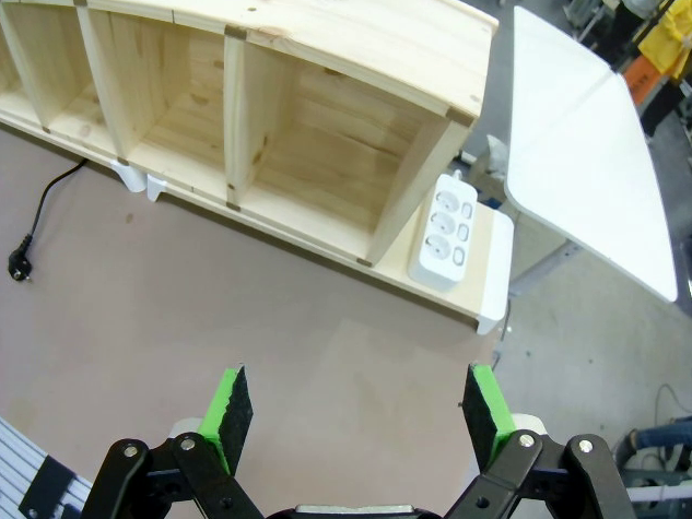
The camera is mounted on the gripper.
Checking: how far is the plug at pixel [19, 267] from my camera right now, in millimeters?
The plug at pixel [19, 267] sits about 429 millimeters away.
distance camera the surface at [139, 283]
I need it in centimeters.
Maybe 49.4 centimeters.
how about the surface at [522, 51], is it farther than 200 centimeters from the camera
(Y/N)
N.
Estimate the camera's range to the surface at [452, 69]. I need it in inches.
The surface at [452, 69] sits about 11.8 inches away.
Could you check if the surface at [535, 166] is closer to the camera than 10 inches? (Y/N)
N.
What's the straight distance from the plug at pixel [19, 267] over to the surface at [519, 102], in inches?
I get 44.6 inches.
